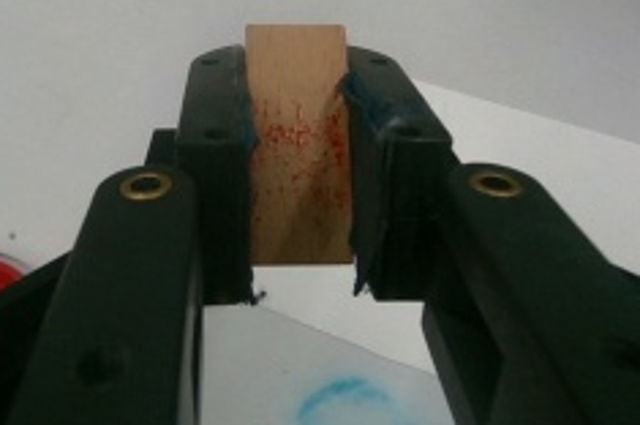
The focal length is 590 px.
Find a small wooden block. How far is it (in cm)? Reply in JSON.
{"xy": [300, 61], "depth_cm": 10.2}
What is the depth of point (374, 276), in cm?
8.9
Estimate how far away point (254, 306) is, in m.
0.204
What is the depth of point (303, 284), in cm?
20.6
